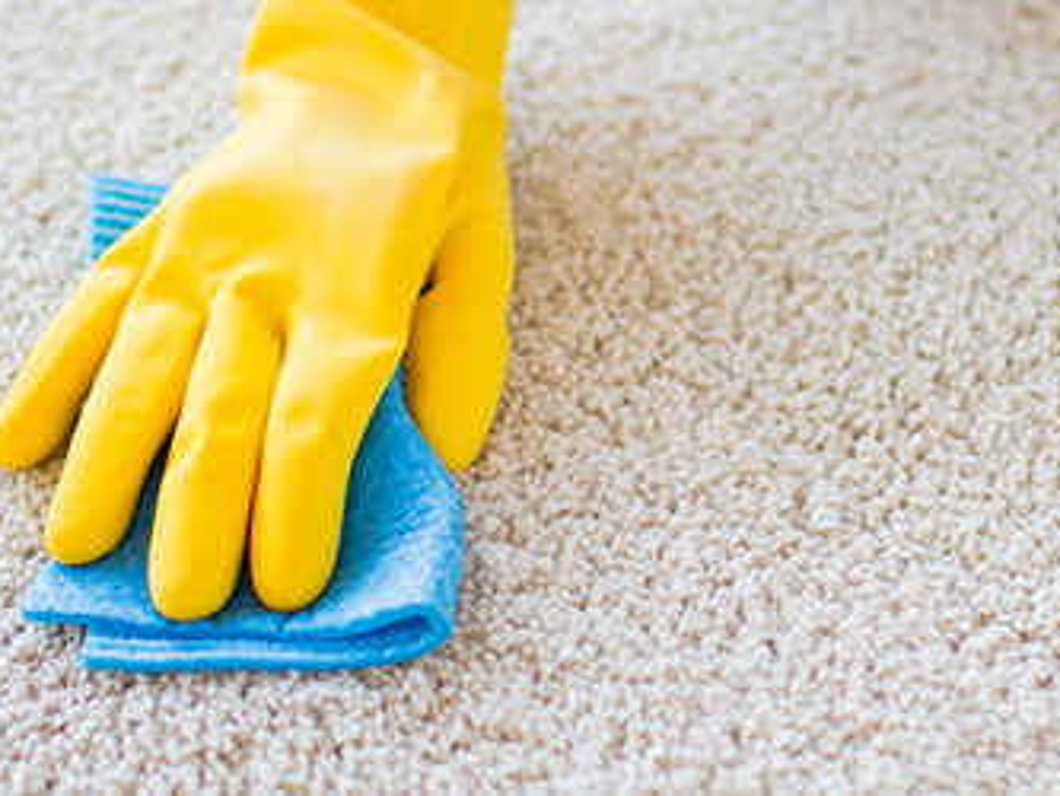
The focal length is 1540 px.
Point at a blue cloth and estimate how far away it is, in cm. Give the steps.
Location: (246, 635)
Opposite edges: (49, 565), (456, 590)
Size in the image = √((456 - 49)² + (590 - 565)²) = 408 px
True size ≈ 10.5 cm
Depth = focal length × true size / size in the image = 1540 × 10.5 / 408 = 39.6 cm
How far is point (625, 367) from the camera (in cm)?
47.4
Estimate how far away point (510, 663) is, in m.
0.402
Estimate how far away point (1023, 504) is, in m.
0.443
